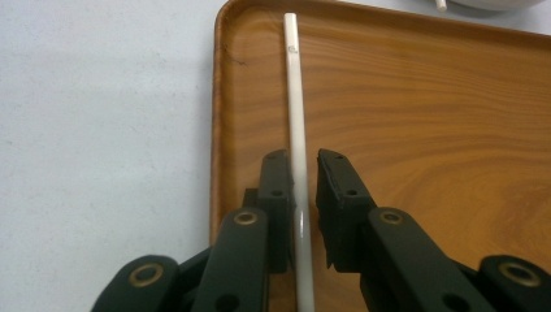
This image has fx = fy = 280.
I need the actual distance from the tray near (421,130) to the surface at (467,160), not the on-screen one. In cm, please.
about 2.8 cm

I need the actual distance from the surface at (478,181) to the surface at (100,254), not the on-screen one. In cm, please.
about 16.9 cm

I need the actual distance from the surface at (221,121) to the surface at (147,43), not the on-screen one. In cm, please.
about 6.0 cm

